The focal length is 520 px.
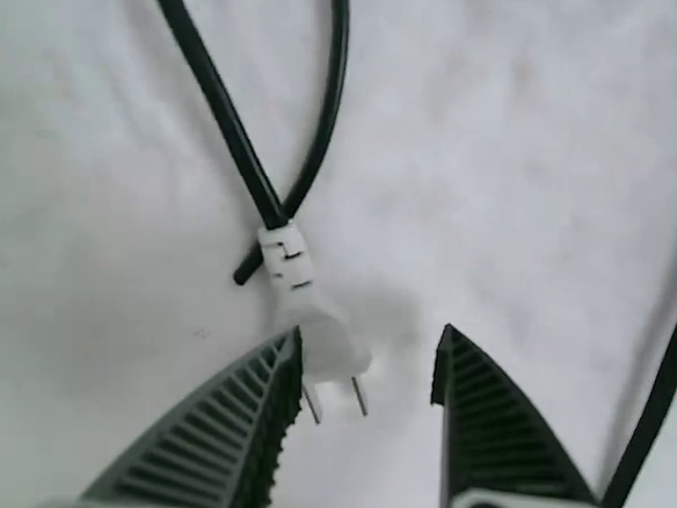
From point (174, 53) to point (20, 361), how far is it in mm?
92

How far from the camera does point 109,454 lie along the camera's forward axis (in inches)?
5.86

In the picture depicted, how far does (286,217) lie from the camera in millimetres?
125

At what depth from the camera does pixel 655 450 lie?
5.64 inches

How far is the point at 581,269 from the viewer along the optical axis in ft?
0.419

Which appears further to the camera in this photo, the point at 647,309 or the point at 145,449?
the point at 647,309

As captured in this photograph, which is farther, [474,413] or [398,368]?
[398,368]

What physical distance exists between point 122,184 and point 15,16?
42mm

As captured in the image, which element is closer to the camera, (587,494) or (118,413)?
(587,494)

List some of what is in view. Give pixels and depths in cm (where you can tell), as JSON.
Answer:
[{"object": "white two-prong plug", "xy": [329, 349], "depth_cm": 13.5}, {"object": "black cord", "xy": [223, 122]}]

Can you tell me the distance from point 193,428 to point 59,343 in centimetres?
6.6

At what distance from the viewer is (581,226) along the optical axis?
124mm

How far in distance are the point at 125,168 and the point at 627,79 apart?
0.115m

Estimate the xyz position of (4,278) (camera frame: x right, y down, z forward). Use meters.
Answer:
(-0.086, 0.006, 0.133)

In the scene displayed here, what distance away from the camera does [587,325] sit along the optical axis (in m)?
0.132

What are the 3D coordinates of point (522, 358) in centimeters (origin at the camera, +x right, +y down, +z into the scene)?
(4.7, 2.7, 13.6)

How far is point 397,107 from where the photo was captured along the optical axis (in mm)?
118

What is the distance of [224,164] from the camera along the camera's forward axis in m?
0.123
